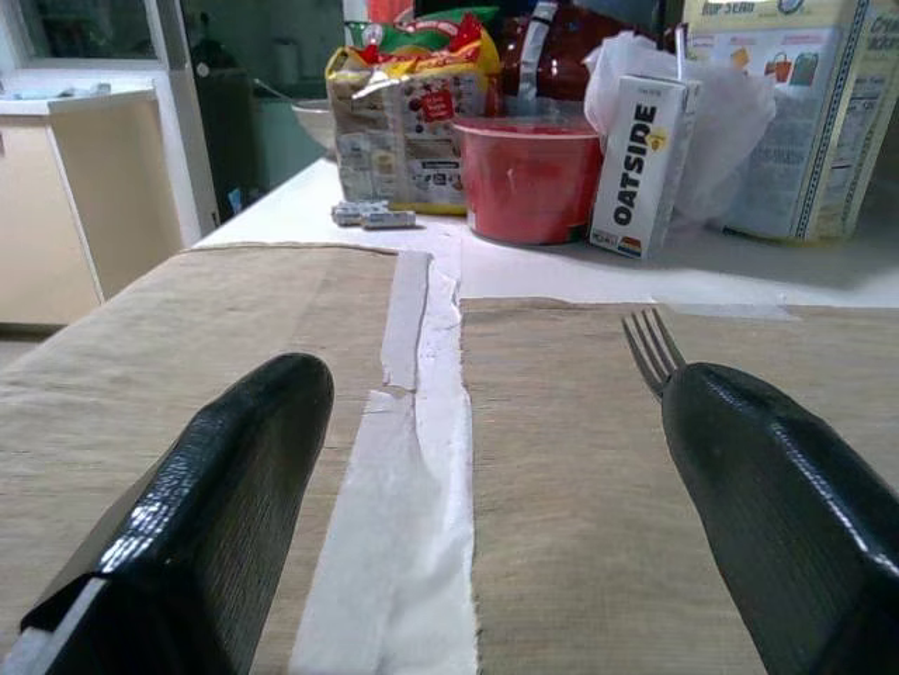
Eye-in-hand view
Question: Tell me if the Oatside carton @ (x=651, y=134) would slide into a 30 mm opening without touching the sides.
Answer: no

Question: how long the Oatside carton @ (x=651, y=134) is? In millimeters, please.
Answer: 118

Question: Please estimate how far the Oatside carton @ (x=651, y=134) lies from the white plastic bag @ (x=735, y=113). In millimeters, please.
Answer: 69

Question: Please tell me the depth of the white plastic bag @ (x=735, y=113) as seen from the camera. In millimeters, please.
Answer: 386

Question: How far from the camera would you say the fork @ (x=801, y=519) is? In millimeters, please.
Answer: 66

